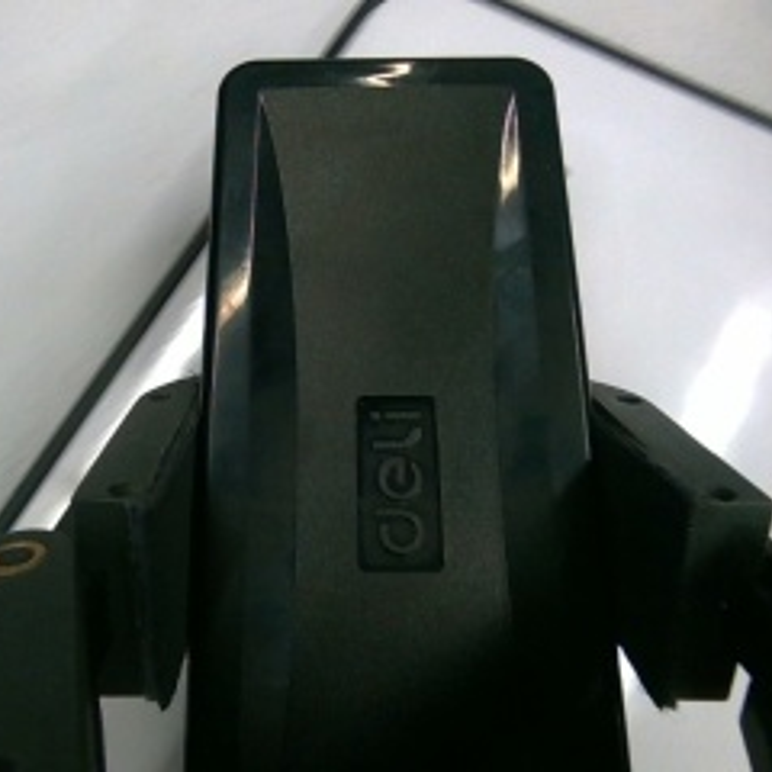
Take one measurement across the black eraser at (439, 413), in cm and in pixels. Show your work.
Physical size: about 4.4 cm
Edge pixels: (207, 413), (583, 413)
Size in pixels = 583 - 207 = 376 px
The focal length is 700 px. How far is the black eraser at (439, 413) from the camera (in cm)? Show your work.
Depth = focal length * physical size / size in pixels = 700 * 4.4 / 376 = 8.2 cm
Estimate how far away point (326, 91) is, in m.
0.09
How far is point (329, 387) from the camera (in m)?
0.08
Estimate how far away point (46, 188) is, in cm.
14.2
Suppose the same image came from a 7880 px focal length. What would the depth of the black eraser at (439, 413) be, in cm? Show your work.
Depth = focal length * physical size / size in pixels = 7880 * 4.4 / 376 = 92.2 cm
